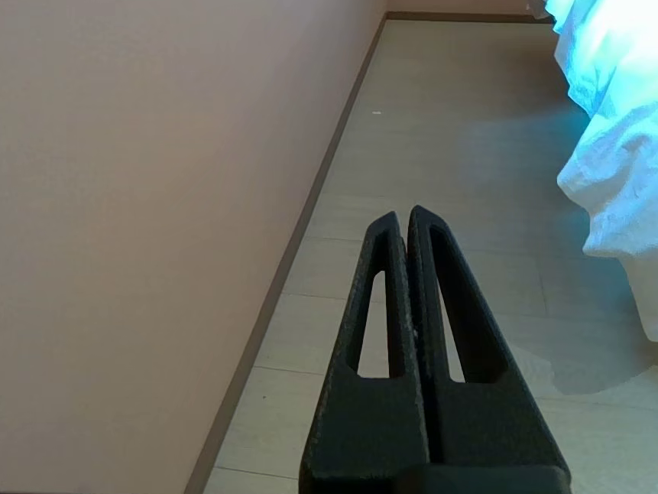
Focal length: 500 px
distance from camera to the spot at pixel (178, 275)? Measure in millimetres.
663
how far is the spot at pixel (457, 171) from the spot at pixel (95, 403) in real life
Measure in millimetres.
1156
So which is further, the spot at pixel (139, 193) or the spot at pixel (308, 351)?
spot at pixel (308, 351)
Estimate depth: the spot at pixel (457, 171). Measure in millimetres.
1425
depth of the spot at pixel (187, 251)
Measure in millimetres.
685
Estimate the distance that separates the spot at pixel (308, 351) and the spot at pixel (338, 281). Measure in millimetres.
196
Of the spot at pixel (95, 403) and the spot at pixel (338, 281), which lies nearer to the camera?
spot at pixel (95, 403)
